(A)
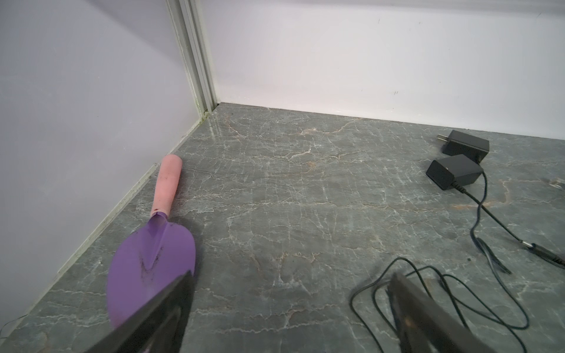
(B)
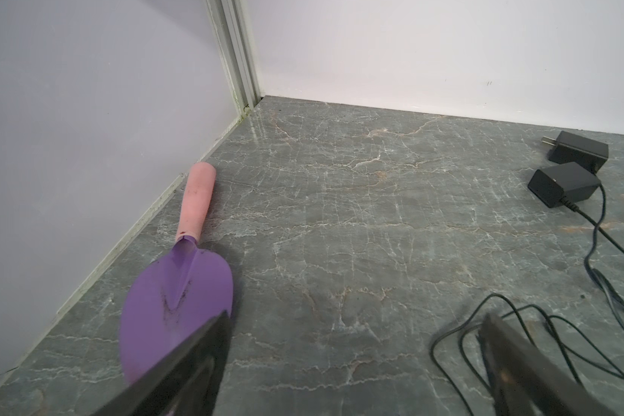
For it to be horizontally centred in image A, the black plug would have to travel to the left.
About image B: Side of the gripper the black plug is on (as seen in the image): right
